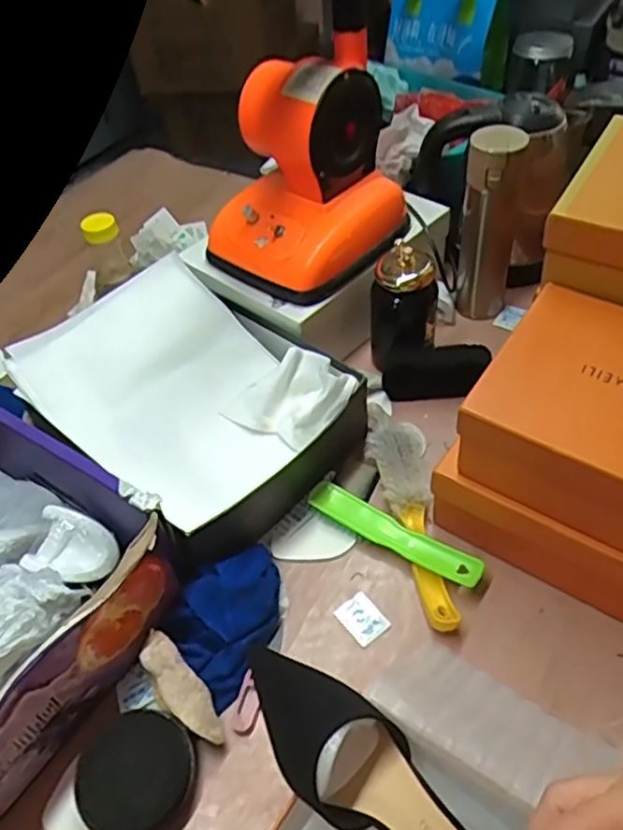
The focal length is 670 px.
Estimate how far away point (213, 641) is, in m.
0.580
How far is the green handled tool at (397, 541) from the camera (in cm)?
66.9
